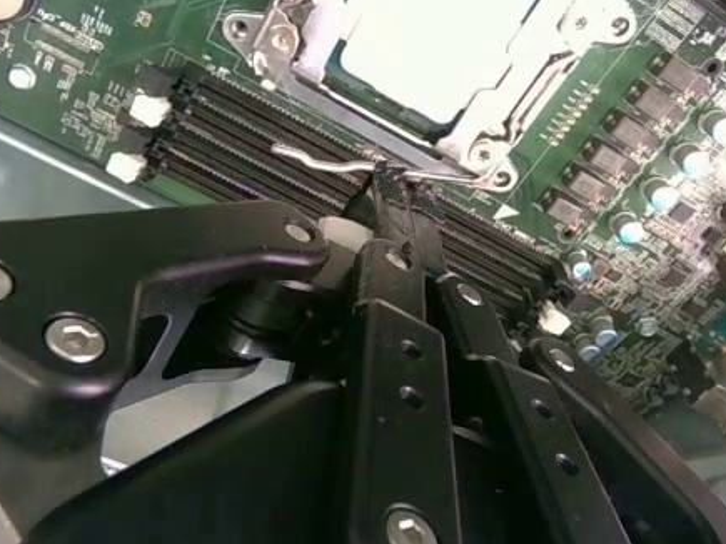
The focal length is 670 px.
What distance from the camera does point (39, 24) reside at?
18.9cm

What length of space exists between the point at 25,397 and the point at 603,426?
0.08 m

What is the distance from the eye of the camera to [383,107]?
0.20m

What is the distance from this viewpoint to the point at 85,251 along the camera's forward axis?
81 millimetres

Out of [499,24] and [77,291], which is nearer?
[77,291]

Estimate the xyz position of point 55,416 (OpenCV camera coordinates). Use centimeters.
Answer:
(-3.1, 1.4, 6.6)

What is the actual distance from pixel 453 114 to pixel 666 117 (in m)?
0.07

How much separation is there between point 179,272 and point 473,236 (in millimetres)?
149

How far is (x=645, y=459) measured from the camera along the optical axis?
0.332 feet

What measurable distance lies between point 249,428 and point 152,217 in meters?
0.04

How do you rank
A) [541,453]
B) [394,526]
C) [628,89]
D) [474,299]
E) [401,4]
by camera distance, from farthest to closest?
[628,89] → [401,4] → [474,299] → [541,453] → [394,526]

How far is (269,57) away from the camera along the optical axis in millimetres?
190

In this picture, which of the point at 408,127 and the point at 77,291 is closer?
the point at 77,291

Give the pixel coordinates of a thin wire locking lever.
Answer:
(317, 164)

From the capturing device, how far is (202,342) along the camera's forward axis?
106mm

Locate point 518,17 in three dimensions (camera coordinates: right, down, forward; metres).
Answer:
(0.043, -0.070, 0.180)

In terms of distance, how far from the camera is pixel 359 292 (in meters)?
0.11

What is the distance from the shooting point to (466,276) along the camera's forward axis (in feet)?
0.77
